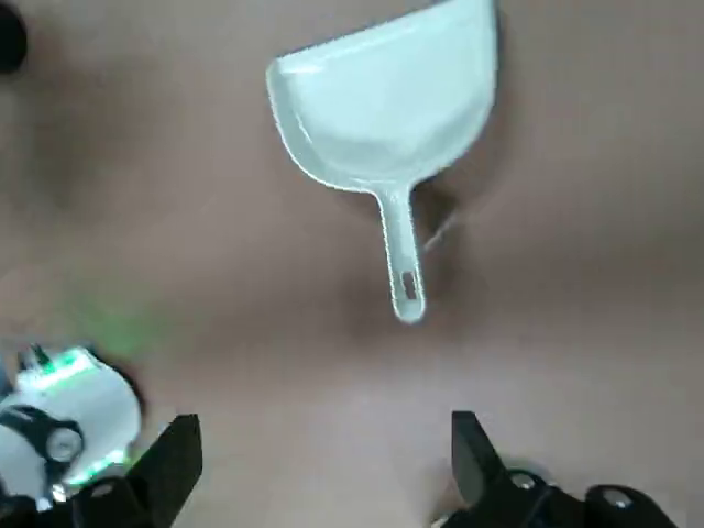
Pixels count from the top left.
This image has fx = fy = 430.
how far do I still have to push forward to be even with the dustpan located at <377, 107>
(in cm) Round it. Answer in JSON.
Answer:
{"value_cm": 32}
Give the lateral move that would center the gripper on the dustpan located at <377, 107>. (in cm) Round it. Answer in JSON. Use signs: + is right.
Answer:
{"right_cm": 3}
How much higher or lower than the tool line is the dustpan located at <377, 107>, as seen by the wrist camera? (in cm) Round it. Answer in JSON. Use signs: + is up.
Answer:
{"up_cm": 19}
